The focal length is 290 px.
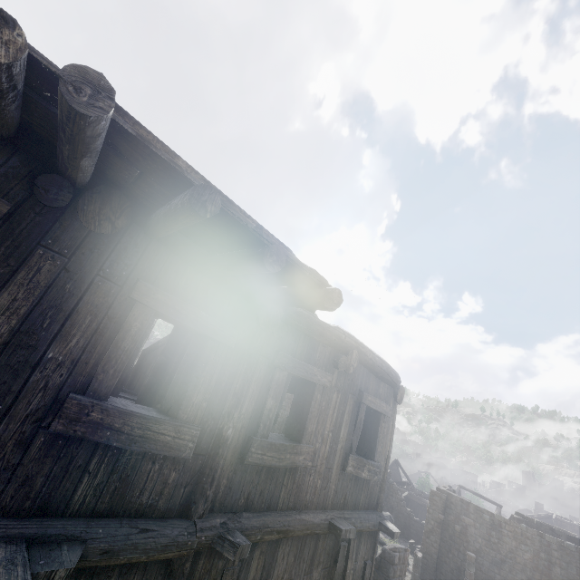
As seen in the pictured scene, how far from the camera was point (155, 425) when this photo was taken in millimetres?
2838

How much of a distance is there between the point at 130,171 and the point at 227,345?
2125 millimetres

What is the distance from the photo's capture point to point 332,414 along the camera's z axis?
4.98 metres

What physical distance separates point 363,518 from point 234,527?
3196 mm

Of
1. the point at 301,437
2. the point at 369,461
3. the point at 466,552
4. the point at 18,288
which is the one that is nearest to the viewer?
the point at 18,288

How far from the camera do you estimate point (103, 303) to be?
268 cm

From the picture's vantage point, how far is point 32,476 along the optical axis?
2246mm

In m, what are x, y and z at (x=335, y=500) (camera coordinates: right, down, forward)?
(0.78, 3.60, 4.95)

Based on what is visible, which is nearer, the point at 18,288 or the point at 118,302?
the point at 18,288

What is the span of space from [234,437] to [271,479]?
0.96 m

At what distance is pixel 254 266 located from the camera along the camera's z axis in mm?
2547

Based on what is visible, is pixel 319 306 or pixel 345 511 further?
pixel 345 511

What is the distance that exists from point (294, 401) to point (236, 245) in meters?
3.05

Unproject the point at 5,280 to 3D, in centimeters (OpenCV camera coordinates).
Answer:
(-216, -7, 221)

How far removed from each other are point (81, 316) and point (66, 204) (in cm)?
96

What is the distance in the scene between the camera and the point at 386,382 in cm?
644

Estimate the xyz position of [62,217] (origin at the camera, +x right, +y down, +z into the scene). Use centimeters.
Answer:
(-194, -62, 247)

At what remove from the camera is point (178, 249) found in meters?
3.20

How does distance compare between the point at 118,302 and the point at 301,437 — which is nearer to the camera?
the point at 118,302

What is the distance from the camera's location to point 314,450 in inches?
182

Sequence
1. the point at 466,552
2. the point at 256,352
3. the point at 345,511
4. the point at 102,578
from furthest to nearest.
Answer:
the point at 466,552
the point at 345,511
the point at 256,352
the point at 102,578

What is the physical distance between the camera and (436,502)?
82.1 ft

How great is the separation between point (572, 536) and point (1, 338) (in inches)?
1646
